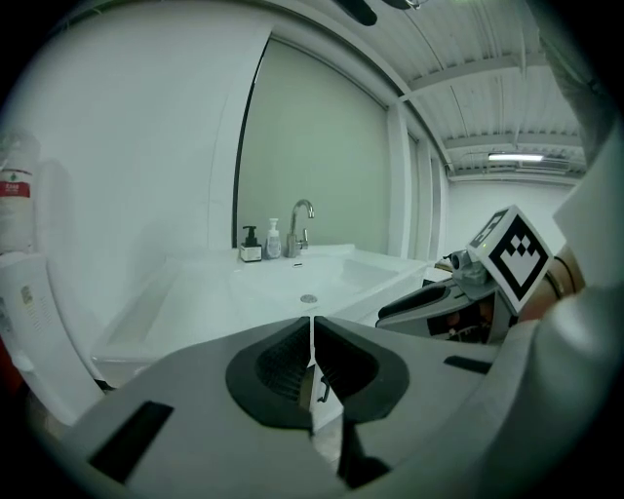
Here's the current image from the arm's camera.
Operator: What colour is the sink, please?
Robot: The sink is white.
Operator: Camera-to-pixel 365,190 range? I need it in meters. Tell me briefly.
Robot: Pixel 365,190 has a depth from the camera of 1.22 m.
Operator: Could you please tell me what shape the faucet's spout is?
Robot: The faucet's spout is curved, like an upside-down hook.
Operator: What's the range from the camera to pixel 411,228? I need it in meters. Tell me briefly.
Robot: Pixel 411,228 sits 1.93 m from the camera.
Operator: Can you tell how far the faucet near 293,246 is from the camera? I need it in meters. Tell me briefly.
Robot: The depth of the faucet near 293,246 is 0.65 m.
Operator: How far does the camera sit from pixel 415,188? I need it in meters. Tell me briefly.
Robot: Measured from the camera, pixel 415,188 is 1.90 m away.
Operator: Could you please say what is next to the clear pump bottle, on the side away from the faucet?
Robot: A dark pump bottle with a pale label is next to it.
